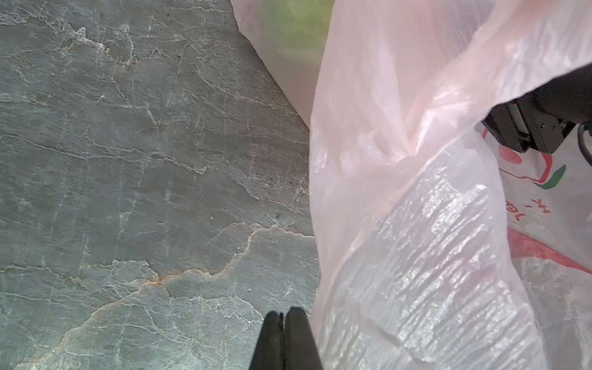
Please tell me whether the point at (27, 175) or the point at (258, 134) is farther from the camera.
The point at (258, 134) is further away.
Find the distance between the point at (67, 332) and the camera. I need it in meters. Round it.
Looks like 0.18 metres.
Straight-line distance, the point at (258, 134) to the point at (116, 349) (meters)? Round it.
Around 0.14 metres.
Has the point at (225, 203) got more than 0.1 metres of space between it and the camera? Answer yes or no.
yes
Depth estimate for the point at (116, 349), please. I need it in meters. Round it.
Somewhere near 0.19 metres.
